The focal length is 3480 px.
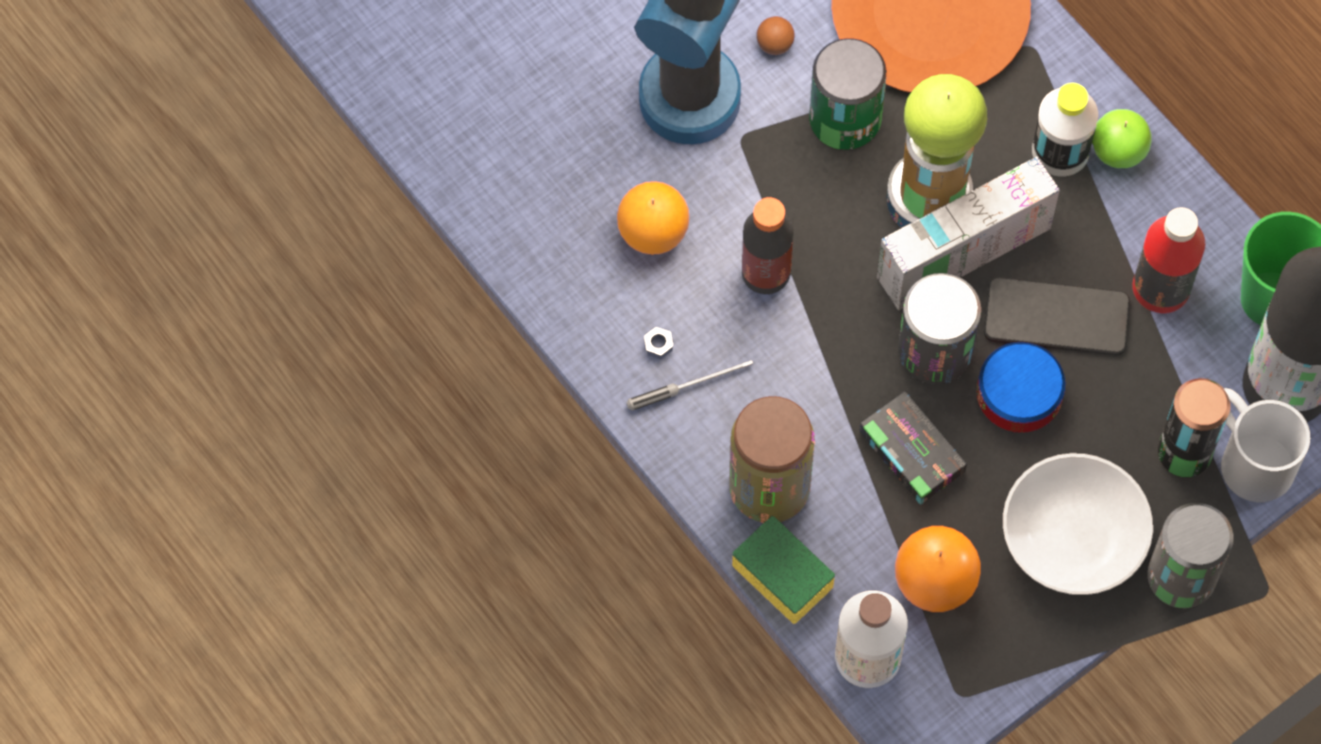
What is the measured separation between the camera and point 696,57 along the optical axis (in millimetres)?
3364

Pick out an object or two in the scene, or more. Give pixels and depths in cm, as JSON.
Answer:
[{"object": "bottle", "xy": [1065, 130], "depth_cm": 344.5}, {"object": "box", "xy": [912, 448], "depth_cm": 339.1}]

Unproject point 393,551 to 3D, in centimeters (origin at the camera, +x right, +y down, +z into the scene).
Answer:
(-31.2, 21.0, 407.1)

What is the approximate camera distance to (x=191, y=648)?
13.213ft

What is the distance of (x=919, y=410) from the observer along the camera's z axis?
3406mm

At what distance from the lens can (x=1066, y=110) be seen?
3425 millimetres

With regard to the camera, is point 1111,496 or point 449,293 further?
point 449,293

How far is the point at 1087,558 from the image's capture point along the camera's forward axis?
336.6 cm

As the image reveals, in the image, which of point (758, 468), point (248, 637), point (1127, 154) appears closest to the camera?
point (758, 468)

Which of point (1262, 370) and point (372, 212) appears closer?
point (1262, 370)

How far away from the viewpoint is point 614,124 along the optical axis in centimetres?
355.3

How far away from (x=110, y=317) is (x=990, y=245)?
1.235 m

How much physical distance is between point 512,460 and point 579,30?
0.697 m

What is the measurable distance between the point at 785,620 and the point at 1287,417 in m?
0.522

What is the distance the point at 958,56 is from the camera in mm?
3575

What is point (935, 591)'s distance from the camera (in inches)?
129.63

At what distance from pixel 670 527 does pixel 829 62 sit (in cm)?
80.9

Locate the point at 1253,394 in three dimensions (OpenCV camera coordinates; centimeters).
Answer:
(58.0, 2.2, 340.5)
